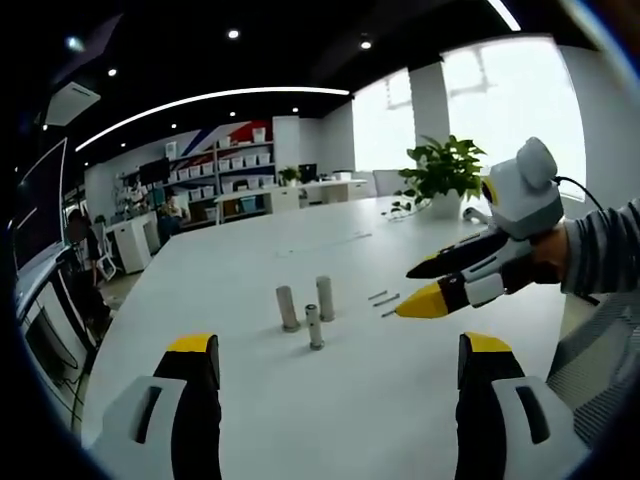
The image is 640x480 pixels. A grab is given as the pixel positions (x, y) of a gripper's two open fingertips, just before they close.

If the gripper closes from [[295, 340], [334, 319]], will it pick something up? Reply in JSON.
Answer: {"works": true}

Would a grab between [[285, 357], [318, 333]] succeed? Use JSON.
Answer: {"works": false, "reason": "finger_hits_object"}

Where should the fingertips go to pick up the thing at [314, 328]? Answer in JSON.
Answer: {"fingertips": [[299, 330], [329, 325]]}

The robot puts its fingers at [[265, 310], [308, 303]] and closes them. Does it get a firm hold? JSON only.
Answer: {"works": true}

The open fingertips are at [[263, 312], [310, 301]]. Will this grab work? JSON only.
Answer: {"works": true}

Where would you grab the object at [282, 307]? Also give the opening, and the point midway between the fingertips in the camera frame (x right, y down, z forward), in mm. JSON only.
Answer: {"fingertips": [[274, 310], [299, 304]], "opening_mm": 35, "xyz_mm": [-62, 84, 269]}

